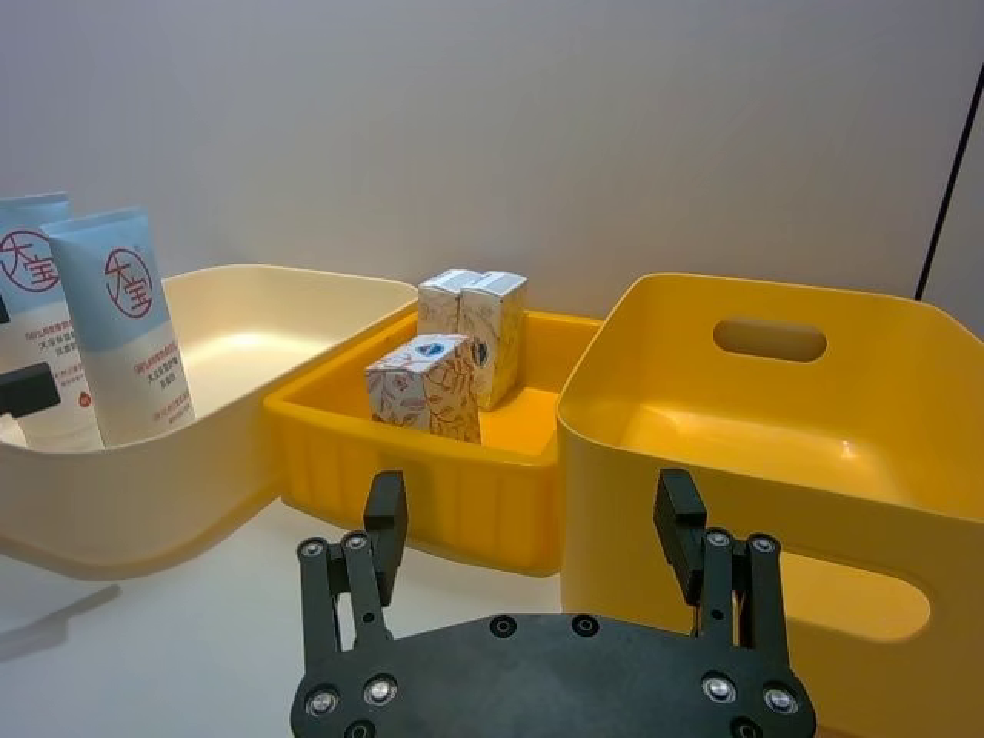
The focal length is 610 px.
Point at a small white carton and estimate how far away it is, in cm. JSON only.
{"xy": [494, 300], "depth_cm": 45.5}
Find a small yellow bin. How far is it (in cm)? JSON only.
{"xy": [483, 503], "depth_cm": 31.4}
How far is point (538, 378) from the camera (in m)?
0.532
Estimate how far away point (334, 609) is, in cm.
13.3
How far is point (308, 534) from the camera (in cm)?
35.2
